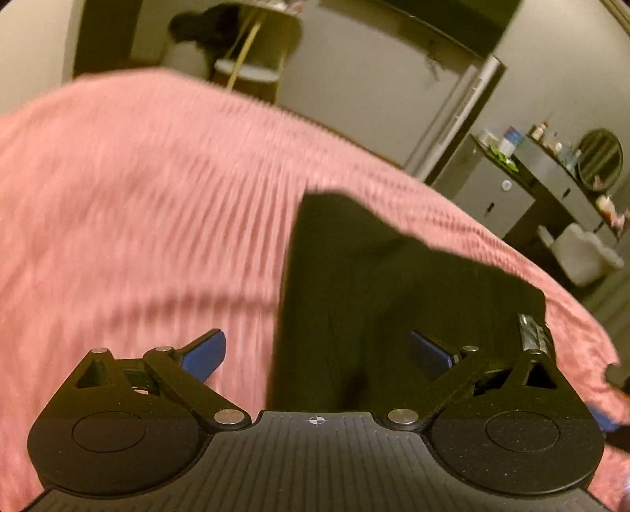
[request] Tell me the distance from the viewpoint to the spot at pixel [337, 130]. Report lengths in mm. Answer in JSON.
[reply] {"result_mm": 1730}
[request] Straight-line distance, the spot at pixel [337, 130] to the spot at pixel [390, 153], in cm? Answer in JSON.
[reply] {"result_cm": 35.9}
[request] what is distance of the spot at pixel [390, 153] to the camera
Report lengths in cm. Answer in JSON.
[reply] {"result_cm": 172.1}
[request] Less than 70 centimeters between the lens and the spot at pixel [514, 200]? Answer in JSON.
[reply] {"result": false}
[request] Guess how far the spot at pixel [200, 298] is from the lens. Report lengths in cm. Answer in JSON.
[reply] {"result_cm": 22.0}
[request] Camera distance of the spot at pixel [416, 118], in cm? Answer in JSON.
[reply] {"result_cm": 154.0}
